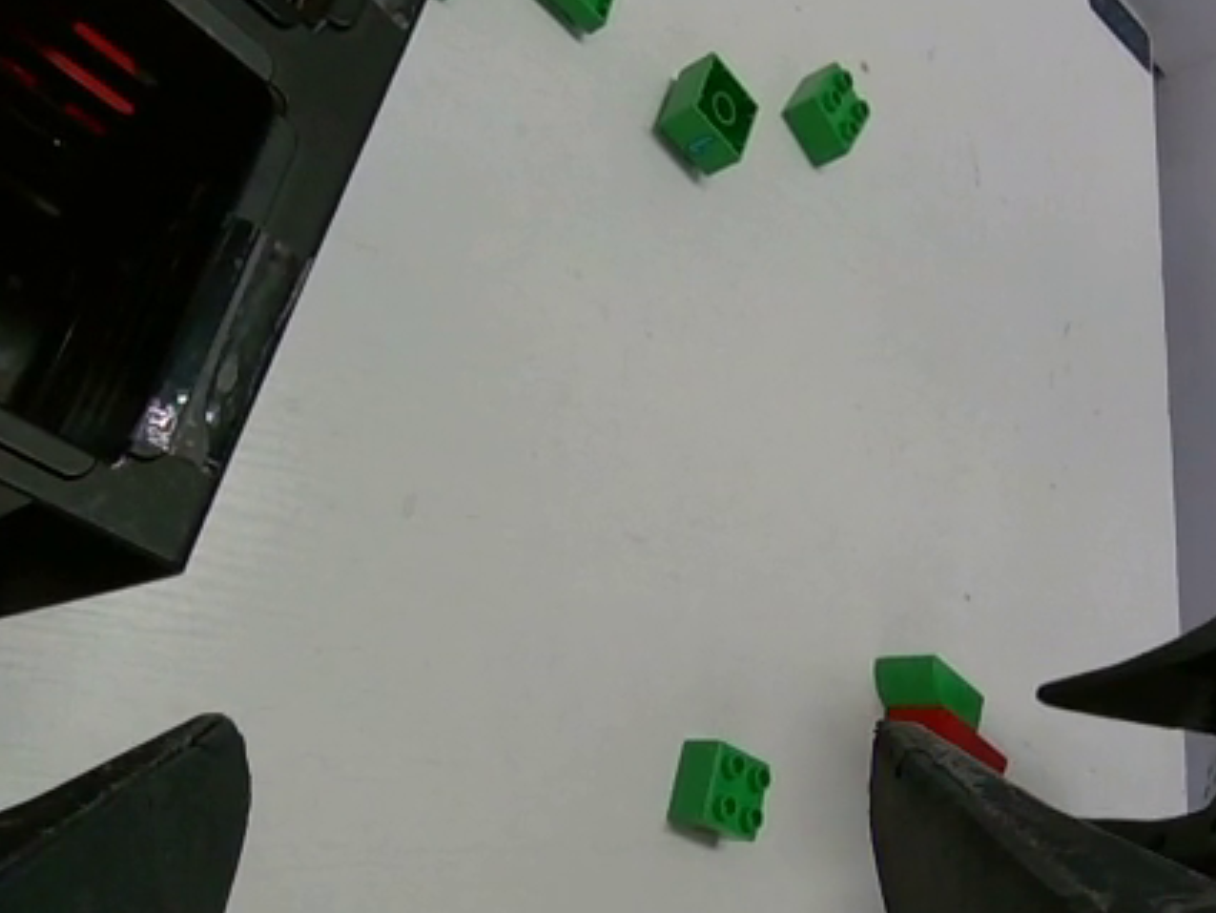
To pick up the small green brick at <828, 113>, how wide is it across?
A: 0.017 meters
B: 0.034 meters
B
Given the small green brick at <828, 113> and the black container, return the one farther from the camera.
A: the small green brick
B: the black container
A
